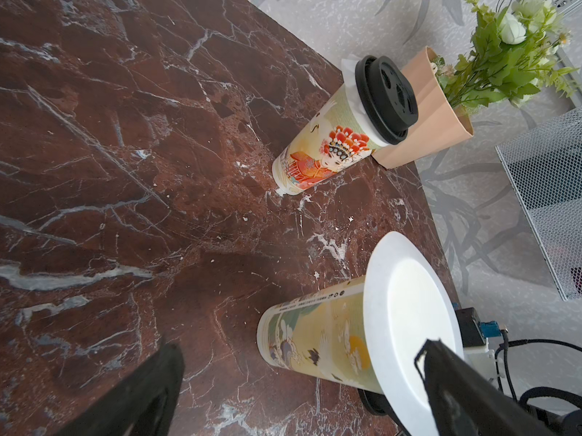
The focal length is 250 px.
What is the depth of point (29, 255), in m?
0.176
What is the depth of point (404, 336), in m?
0.142
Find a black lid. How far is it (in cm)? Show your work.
Position in the image: (386, 93)
Endpoints: (364, 57), (407, 131)
Size in the image = √((407 - 364)² + (131 - 57)²) = 86 px
True size ≈ 8.1 cm
Depth = focal length × true size / size in the image = 250 × 8.1 / 86 = 23.5 cm
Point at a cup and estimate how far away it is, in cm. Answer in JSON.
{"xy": [364, 118], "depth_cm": 24.2}
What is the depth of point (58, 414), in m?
0.161
